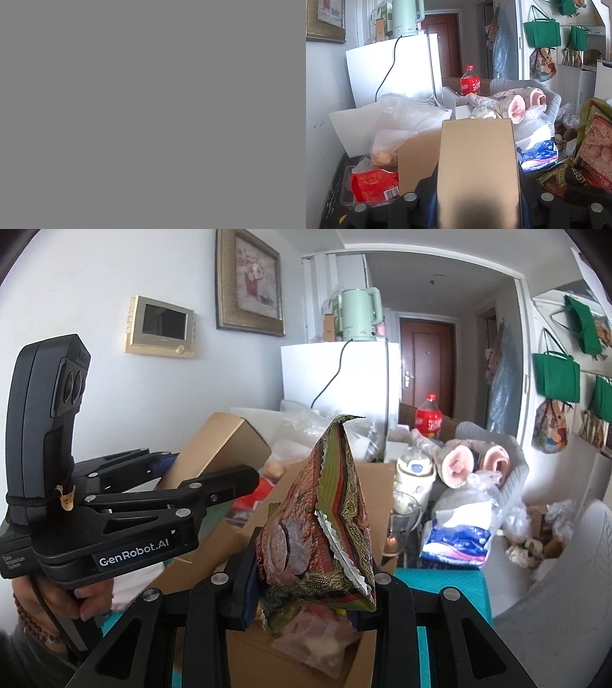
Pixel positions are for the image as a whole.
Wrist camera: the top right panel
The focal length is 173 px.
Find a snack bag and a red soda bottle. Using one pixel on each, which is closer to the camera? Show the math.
Snack bag: pixel (610, 162), depth ≈ 8.7 cm
Red soda bottle: pixel (470, 83), depth ≈ 76.3 cm
Comparison: 8.7 < 76.3
Answer: snack bag
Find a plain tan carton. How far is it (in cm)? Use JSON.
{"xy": [478, 182], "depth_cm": 8.5}
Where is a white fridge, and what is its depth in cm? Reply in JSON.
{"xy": [393, 70], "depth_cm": 77.5}
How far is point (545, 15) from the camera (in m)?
1.661
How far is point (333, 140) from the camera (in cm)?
54.3
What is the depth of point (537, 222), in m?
0.064
